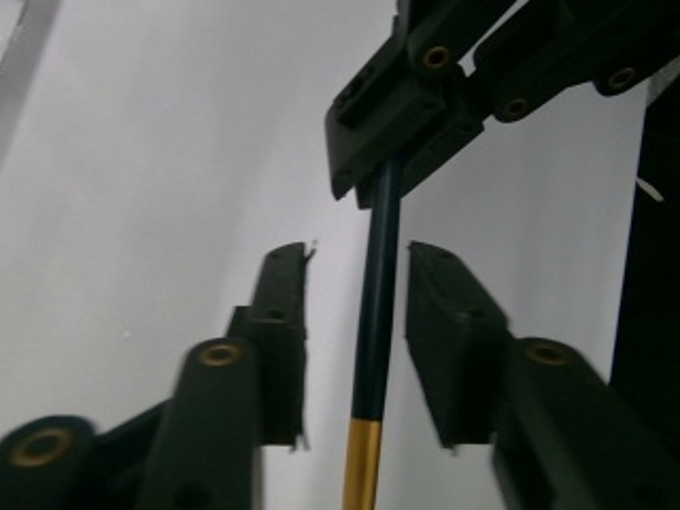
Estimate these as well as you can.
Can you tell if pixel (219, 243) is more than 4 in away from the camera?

Yes

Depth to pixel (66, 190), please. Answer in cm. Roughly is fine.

20 cm from the camera.

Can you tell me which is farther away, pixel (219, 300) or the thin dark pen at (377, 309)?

Pixel (219, 300), I'd say.

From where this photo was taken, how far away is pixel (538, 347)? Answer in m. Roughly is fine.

About 0.07 m from the camera.

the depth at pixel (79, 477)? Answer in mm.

It's roughly 52 mm from the lens.

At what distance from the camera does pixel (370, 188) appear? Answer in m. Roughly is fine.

Approximately 0.11 m.

